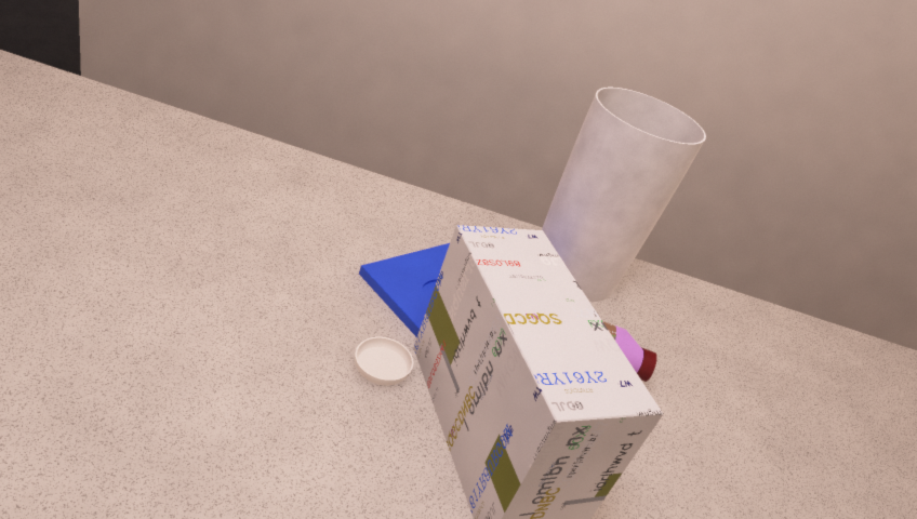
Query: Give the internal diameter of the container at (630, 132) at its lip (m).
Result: 0.11
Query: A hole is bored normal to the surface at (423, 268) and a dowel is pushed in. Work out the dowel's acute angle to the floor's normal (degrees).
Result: 0
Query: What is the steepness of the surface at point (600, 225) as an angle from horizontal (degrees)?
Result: 88
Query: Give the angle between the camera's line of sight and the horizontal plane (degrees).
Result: 34
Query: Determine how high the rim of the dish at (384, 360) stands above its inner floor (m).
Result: 0.01
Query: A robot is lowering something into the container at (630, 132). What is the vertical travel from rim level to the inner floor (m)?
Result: 0.20
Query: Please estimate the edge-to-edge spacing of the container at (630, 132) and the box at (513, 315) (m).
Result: 0.14
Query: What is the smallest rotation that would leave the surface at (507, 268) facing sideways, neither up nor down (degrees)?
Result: 90
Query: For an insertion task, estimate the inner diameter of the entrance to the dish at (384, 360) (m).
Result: 0.05
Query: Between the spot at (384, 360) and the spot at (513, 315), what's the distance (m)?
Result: 0.17
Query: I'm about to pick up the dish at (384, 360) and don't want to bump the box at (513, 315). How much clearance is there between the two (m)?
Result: 0.01
